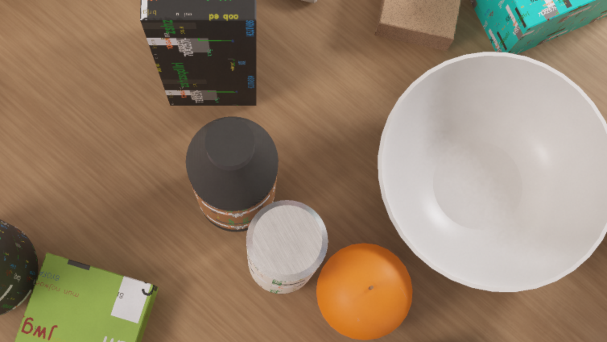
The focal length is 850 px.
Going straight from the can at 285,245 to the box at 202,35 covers 14 centimeters.
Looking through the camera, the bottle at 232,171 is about 53 centimeters away.
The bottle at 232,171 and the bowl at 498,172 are 26 centimeters apart.
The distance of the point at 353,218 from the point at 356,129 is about 7 centimeters.
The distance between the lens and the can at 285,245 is 55 centimeters.
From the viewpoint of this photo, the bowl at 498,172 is 70 centimeters away.
